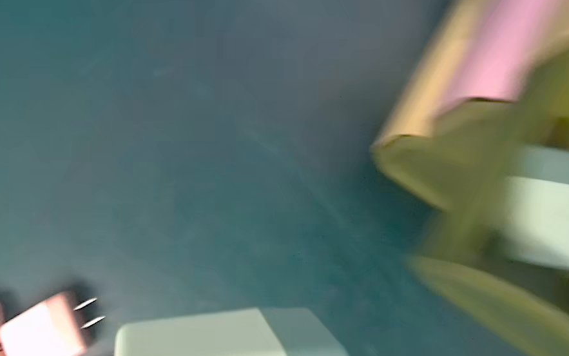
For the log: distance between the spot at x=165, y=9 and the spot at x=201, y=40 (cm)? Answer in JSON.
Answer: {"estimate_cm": 4.1}
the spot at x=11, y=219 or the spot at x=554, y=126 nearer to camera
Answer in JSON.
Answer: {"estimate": "spot at x=554, y=126"}
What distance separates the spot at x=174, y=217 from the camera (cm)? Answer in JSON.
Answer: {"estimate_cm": 32.9}
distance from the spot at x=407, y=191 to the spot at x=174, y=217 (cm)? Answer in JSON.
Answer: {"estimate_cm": 19.3}
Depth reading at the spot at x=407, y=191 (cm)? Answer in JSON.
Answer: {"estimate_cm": 38.2}
